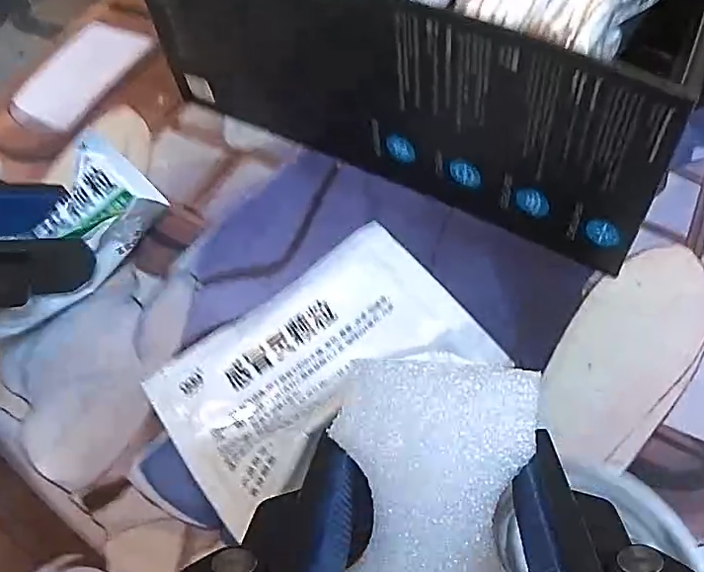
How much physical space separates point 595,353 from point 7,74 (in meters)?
0.33

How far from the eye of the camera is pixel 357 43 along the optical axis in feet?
0.48

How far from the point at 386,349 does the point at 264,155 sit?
0.09 metres

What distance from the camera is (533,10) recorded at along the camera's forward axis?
16.5 cm

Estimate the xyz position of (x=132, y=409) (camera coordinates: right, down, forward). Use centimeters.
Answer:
(-6.3, 3.4, 16.3)

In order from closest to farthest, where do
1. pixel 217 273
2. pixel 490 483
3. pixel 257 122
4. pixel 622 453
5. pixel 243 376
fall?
pixel 490 483 < pixel 622 453 < pixel 243 376 < pixel 217 273 < pixel 257 122

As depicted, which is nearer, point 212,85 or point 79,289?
point 79,289

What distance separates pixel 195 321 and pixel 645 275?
133 mm

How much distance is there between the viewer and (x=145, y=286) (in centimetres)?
18.3

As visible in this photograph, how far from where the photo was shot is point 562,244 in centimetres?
16.5

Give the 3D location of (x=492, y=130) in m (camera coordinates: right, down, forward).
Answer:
(0.034, -0.039, 0.145)

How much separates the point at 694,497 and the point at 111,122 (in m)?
0.24

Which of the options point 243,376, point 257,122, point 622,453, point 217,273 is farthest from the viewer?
point 257,122

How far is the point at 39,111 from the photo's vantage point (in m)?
0.24

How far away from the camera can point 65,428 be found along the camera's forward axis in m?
0.16

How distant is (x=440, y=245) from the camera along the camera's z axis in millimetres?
177

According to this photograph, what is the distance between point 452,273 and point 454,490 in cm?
8.5

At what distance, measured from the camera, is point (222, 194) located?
0.647ft

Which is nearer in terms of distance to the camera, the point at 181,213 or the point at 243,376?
the point at 243,376

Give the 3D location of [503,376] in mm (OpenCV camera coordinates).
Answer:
(27, 16, 104)

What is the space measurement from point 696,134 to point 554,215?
8.3 centimetres

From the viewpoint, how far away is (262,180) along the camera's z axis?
198 mm

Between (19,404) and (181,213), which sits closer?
(19,404)
